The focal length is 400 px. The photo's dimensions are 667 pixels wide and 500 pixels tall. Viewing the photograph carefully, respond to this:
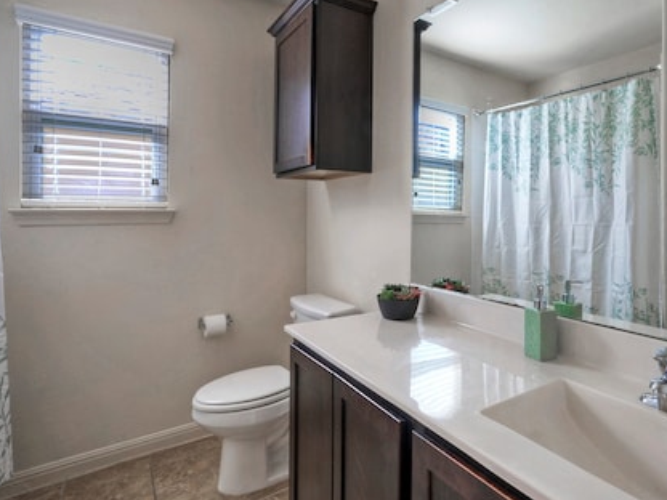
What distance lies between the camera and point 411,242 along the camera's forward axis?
1730 mm

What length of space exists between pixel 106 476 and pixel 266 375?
0.90 m

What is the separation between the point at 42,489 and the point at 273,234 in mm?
1609

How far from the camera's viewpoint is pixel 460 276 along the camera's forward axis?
60.0 inches

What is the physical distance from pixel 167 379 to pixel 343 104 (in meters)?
1.73

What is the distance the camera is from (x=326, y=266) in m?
2.45

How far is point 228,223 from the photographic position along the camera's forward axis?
2.47 m

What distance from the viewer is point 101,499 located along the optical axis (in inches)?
79.3

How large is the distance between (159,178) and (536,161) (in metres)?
1.89

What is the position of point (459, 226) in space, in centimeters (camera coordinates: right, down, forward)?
(51, -9, 155)

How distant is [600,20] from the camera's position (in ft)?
3.33

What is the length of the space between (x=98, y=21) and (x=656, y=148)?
96.4 inches

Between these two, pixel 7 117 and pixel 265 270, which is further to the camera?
pixel 265 270

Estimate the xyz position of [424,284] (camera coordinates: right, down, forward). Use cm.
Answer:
(40, 15, 169)

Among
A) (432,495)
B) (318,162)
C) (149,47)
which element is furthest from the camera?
(149,47)

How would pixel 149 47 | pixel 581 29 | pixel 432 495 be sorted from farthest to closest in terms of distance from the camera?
pixel 149 47
pixel 581 29
pixel 432 495

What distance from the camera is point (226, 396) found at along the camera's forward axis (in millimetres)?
1892

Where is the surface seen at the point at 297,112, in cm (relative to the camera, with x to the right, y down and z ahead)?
(-15, -67, 198)

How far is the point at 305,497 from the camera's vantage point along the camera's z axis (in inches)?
54.3

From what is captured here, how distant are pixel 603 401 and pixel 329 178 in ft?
5.95

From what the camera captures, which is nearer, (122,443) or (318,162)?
(318,162)

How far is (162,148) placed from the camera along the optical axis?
7.51 feet
